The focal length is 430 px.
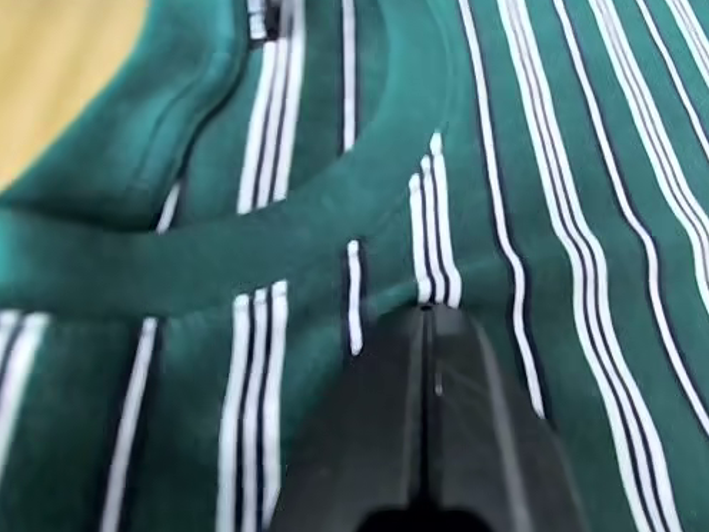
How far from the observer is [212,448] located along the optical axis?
0.081 metres

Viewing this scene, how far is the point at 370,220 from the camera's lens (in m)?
0.110

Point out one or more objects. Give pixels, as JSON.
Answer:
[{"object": "collar band", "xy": [207, 252]}]

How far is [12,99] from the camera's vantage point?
0.379 ft

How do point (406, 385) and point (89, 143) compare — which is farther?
point (89, 143)

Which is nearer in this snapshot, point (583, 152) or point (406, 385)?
point (406, 385)

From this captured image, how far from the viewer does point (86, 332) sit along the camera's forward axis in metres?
0.086

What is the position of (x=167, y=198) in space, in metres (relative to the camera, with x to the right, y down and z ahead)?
(-0.045, -0.016, 0.109)

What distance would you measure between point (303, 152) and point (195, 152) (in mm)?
27

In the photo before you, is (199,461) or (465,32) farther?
(465,32)

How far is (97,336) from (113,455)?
0.023 m

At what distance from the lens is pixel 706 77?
0.520 ft

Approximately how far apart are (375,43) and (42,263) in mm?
108

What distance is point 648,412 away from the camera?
9.1cm

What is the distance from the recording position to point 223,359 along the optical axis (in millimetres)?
88

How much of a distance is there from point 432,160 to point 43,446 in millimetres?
108

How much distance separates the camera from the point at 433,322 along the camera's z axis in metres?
0.091

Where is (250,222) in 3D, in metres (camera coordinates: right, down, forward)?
(-0.023, -0.010, 0.101)
